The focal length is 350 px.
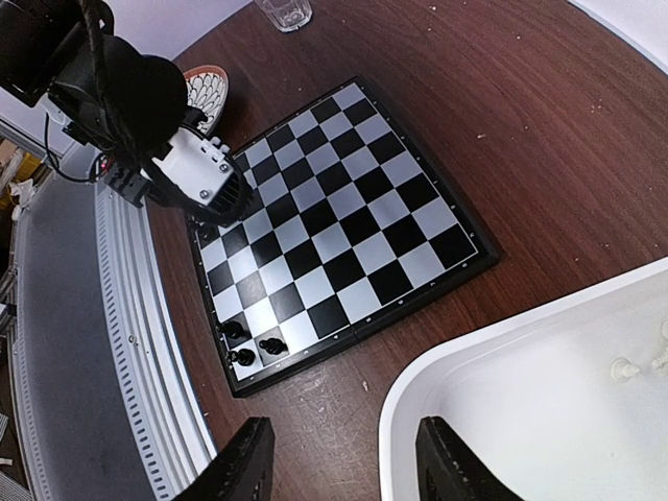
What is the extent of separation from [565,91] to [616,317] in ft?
0.834

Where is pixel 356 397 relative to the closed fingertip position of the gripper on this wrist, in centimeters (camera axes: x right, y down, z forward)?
(1.3, 7.9, 20.6)

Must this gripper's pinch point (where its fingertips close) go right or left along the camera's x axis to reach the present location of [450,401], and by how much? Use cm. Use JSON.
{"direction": "right", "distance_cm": 8.8}

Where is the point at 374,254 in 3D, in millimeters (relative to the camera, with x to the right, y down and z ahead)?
(31, 5, 319)

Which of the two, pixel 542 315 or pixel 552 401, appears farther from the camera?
pixel 552 401

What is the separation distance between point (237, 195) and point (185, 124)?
3.01 inches

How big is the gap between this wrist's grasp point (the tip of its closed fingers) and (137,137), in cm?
18.2

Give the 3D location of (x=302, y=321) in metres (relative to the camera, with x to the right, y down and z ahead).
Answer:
(-0.035, 0.068, 0.322)

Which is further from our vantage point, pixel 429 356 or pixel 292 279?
pixel 292 279

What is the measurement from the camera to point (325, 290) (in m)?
0.324

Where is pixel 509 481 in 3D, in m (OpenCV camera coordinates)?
(0.141, 0.193, 0.225)

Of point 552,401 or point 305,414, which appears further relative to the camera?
point 305,414

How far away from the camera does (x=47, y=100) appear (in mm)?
180

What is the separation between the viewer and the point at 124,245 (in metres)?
0.472

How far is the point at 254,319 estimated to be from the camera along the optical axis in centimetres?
33.9

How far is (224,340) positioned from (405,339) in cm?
18.1

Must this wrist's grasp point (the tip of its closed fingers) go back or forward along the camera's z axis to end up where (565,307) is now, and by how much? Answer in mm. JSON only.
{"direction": "forward", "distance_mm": 101}

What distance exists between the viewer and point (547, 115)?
0.319 metres

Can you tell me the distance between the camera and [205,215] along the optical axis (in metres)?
0.261

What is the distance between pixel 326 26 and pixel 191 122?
343mm

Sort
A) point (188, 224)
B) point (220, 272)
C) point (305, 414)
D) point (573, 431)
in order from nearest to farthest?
point (573, 431) < point (305, 414) < point (220, 272) < point (188, 224)

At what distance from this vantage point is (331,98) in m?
0.402

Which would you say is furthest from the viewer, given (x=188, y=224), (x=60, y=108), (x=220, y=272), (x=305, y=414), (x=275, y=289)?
(x=188, y=224)

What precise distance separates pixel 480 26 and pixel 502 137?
0.194 m

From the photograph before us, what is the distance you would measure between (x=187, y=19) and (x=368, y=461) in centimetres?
83.8

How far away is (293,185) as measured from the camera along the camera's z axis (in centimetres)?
37.6

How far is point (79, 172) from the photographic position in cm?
61.8
